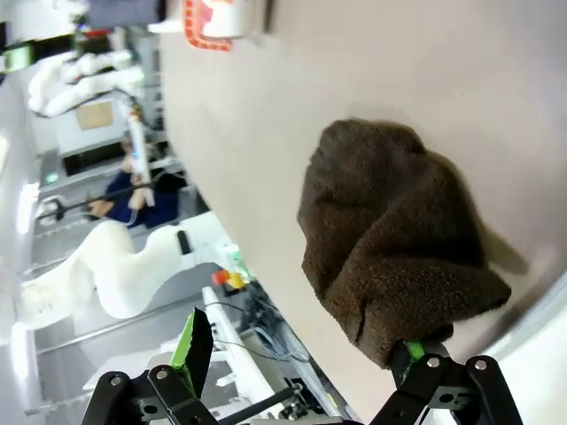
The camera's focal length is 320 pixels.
The distance from the camera to the cloth located at <390, 249> is 14 cm.
The spot at pixel <18, 146> sits 347 cm from the camera.
Seen from the camera, the spot at pixel <14, 165> lies at a depth of 326 cm.
The distance separating the cloth located at <390, 249> and the spot at pixel <14, 165> is roughly 486 cm.
Of the spot at pixel <340, 221> and the spot at pixel <311, 104>, the shallower in depth is the spot at pixel <340, 221>.
The spot at pixel <272, 296> lies at roughly 43 cm from the camera.
Measured from the camera, the closer of the spot at pixel <489, 79> and the spot at pixel <159, 96> is the spot at pixel <489, 79>.
